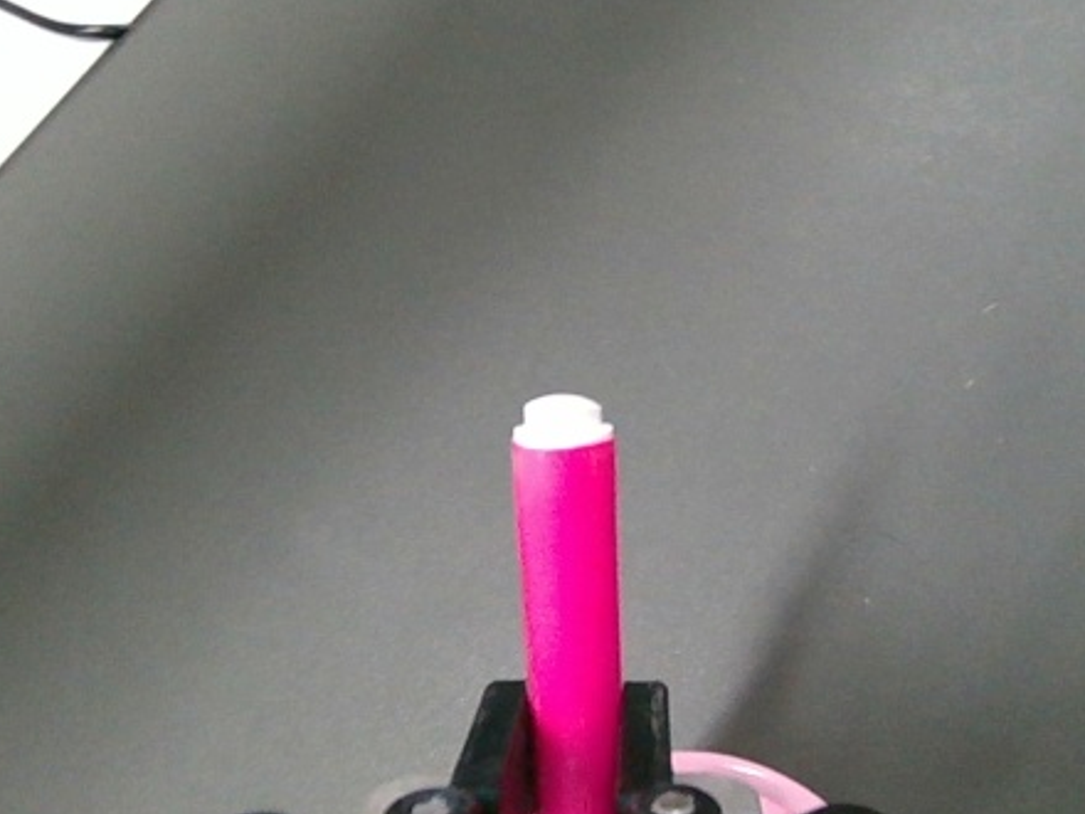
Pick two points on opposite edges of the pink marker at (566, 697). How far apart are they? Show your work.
True size: about 1.4 cm
Opposite edges: (531, 699), (620, 696)
Apparent size = sqrt((620 - 531)^2 + (699 - 696)^2) = 89 px
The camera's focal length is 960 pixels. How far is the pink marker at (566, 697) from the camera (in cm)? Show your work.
Depth = focal length * true size / apparent size = 960 * 1.4 / 89 = 15.1 cm
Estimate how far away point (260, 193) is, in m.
0.36
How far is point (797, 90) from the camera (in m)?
0.35
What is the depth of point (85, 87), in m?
0.39
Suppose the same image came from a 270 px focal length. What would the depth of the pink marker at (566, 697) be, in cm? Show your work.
Depth = focal length * true size / apparent size = 270 * 1.4 / 89 = 4.2 cm
